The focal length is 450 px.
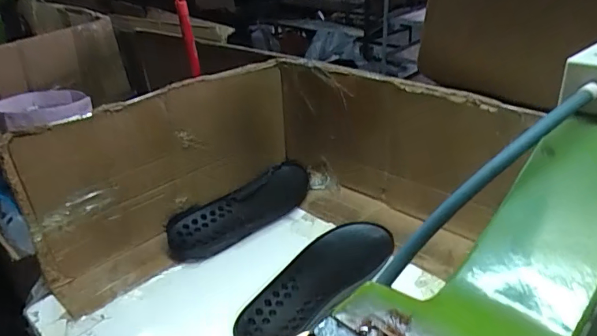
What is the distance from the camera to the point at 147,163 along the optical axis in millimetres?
755

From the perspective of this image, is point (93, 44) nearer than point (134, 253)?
No

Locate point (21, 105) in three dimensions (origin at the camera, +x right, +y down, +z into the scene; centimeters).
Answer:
(-63.2, -14.3, 102.3)

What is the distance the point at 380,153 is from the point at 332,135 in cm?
10.1

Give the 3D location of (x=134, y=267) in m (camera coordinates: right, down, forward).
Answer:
(-0.262, 0.159, 0.716)

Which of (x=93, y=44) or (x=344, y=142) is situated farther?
(x=93, y=44)

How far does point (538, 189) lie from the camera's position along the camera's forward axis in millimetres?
240

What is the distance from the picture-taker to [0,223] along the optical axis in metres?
0.976

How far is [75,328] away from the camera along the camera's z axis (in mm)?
607

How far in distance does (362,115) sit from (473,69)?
219 millimetres

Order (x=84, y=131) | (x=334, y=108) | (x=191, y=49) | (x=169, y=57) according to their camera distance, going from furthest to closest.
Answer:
(x=169, y=57) > (x=191, y=49) > (x=334, y=108) > (x=84, y=131)

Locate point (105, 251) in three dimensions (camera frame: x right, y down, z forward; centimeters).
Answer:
(-30.7, 13.3, 71.4)

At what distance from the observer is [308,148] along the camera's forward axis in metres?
0.869

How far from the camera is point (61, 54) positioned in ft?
3.755

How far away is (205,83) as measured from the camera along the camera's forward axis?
0.769 meters

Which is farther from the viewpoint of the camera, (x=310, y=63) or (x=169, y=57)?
(x=169, y=57)

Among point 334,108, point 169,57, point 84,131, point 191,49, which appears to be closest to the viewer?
point 84,131

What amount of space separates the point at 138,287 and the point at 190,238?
11.4 centimetres

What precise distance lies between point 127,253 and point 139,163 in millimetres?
149

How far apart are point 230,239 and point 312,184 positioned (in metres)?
0.219

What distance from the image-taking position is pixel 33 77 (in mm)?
1071

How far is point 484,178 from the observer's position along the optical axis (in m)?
0.235
